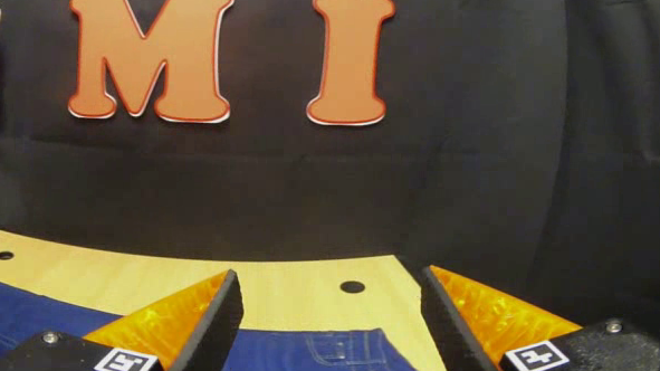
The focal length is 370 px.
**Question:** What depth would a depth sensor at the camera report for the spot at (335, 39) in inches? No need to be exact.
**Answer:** ~26 inches

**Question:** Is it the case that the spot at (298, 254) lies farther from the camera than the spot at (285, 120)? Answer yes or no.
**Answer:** Yes

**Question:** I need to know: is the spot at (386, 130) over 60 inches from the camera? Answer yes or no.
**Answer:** No

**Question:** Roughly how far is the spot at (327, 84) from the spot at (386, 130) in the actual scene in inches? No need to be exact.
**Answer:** ~7 inches

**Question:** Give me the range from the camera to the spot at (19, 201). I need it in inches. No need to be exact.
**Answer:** ~26 inches

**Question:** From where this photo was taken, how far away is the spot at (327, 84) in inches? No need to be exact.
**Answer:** ~27 inches

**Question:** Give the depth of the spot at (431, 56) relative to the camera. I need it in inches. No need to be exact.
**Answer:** ~28 inches

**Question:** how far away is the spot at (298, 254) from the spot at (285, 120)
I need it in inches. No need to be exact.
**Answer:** ~14 inches

